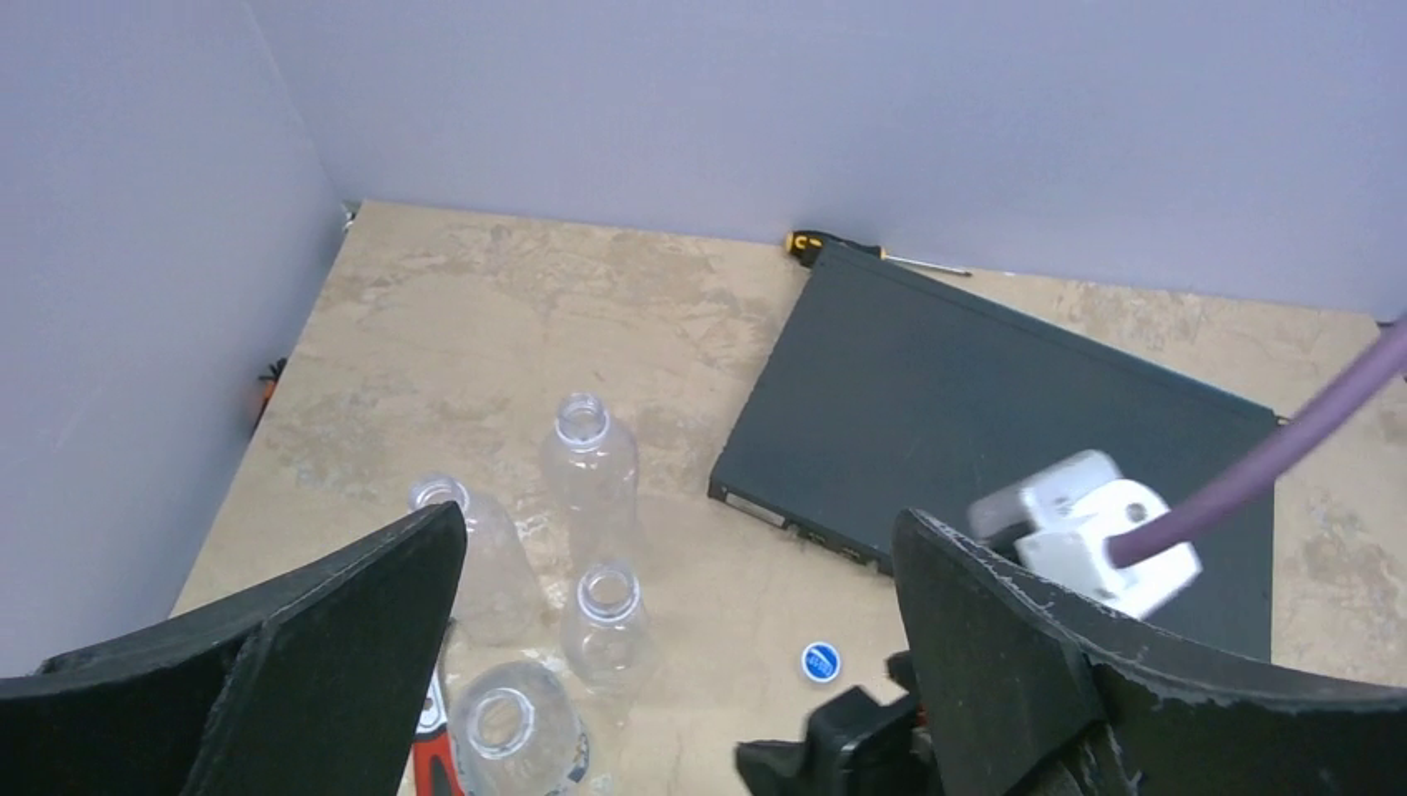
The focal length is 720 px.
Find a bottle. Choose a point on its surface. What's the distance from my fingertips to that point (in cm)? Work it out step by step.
Where the fingertips would meet: at (677, 519), depth ≈ 14.8 cm
Bottle: at (520, 745), depth ≈ 34.3 cm
Ahead = object depth - fingertip depth = 34.3 - 14.8 = 19.5 cm
Right of the fingertips ≈ -8.6 cm
Down from the fingertips ≈ 14.2 cm
Total distance = √(ahead² + right² + down²) = √(19.5² + (-8.6)² + 14.2²) = 25.6 cm
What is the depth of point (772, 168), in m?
0.69
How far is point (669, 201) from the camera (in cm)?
73.4
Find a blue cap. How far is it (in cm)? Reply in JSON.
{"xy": [818, 655], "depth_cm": 53.8}
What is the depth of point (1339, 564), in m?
0.62
